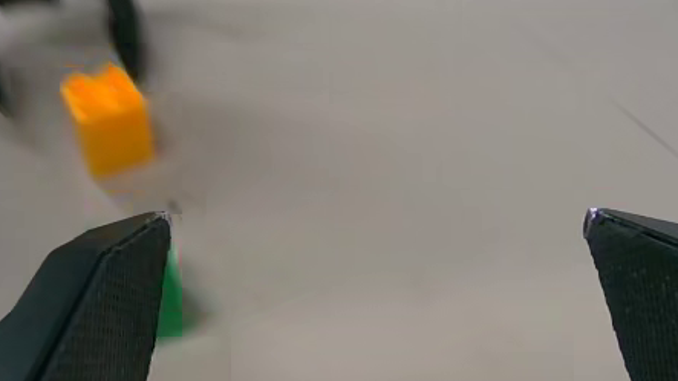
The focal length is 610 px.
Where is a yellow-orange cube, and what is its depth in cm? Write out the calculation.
Pixel: (106, 104)
Opposite edges: (95, 75), (128, 168)
Size in pixels = sqrt((128 - 95)**2 + (168 - 75)**2) = 99 px
Real size ~ 4.5 cm
Depth = focal length * real size / size in pixels = 610 * 4.5 / 99 = 27.7 cm
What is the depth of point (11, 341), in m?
0.061
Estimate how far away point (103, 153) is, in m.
0.274
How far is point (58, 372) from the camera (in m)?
0.060
